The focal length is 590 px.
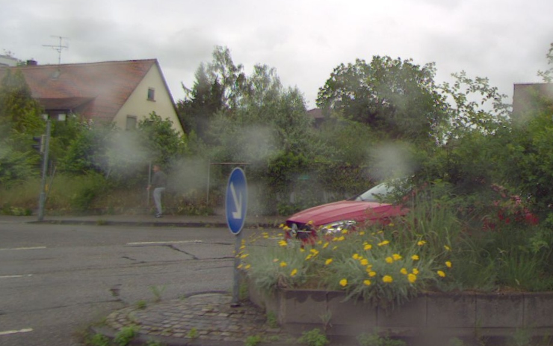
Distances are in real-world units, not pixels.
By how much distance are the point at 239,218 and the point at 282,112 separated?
1618cm

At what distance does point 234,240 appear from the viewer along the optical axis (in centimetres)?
557

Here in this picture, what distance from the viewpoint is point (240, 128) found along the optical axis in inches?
863

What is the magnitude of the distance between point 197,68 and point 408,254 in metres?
68.7

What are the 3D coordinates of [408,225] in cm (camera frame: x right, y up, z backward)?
(125, -48, -548)

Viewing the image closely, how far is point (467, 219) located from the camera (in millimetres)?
6001

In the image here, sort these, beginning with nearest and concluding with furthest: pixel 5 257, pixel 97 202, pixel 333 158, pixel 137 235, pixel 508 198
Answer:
pixel 508 198
pixel 5 257
pixel 137 235
pixel 333 158
pixel 97 202

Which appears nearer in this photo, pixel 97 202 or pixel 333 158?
pixel 333 158

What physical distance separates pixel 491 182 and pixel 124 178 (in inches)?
725

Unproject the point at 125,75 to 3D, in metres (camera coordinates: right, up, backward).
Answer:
(-11.63, 7.41, -49.14)

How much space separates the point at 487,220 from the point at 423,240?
79cm

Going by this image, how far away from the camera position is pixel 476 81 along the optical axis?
6153 mm

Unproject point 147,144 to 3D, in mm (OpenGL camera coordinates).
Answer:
(-4644, 1020, -22790)

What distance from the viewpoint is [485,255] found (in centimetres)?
585

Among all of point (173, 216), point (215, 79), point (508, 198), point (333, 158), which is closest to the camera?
point (508, 198)

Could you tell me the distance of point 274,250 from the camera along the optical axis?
17.9ft

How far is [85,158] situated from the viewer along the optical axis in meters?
27.9

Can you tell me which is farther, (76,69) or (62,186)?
(76,69)

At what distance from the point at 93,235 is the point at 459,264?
9.89 meters

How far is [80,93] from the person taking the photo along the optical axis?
50.0m

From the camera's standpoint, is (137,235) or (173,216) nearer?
(137,235)

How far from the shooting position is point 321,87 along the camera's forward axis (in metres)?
65.1

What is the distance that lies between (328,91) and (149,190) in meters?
46.8
